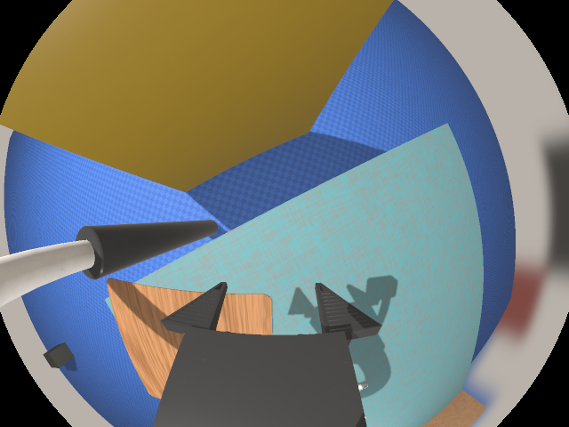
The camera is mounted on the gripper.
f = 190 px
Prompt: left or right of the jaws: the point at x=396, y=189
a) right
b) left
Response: a)

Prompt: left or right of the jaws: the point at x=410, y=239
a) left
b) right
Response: b)

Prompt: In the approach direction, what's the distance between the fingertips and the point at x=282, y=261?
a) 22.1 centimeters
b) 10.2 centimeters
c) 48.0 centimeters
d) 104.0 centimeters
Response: b)

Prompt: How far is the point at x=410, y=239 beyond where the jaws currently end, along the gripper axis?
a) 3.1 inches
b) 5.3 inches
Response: b)

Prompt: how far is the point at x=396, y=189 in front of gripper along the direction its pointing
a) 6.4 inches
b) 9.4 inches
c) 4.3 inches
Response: a)

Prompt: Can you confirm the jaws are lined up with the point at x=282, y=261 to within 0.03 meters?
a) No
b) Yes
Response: a)

